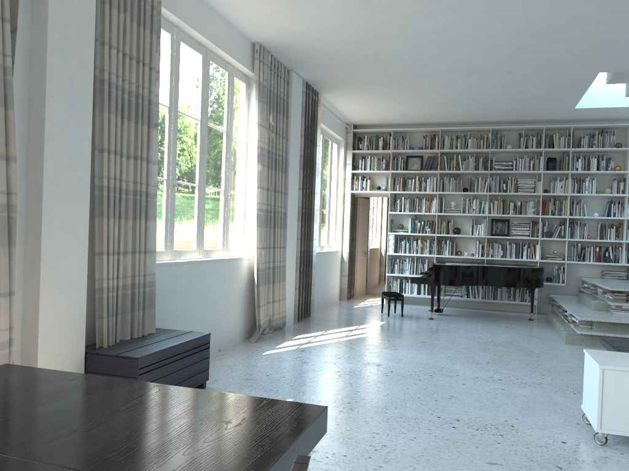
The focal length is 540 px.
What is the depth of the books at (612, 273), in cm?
884.8
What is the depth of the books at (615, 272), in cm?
884.8
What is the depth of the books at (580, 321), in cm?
665.4
